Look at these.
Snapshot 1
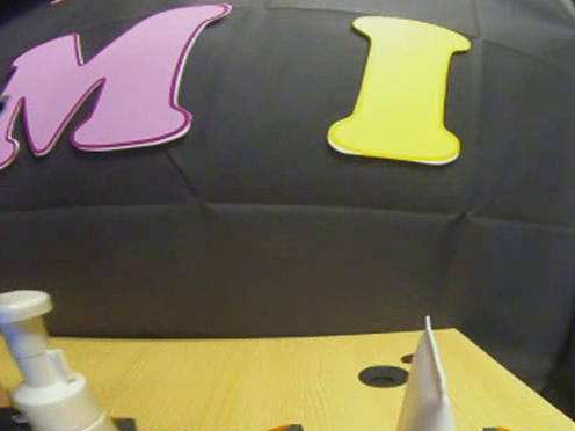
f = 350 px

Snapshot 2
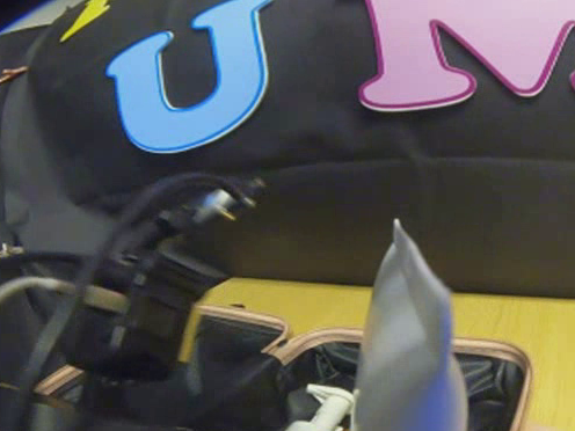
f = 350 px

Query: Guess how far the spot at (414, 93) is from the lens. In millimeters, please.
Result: 330 millimeters
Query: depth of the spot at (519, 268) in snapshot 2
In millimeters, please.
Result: 352 millimeters
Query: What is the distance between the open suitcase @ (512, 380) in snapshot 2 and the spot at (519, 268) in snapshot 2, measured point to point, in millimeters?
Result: 201 millimeters
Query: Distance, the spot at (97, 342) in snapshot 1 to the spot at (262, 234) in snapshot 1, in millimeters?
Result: 355 millimeters
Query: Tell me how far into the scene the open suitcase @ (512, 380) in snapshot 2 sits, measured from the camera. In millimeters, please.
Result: 200 millimeters
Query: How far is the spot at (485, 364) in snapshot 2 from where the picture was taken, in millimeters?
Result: 226 millimeters
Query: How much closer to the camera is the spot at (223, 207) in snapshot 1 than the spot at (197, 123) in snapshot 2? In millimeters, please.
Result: 69 millimeters
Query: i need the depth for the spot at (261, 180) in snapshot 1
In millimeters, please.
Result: 446 millimeters
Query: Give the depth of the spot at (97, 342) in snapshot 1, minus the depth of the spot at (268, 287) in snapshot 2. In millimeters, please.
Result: -132 millimeters
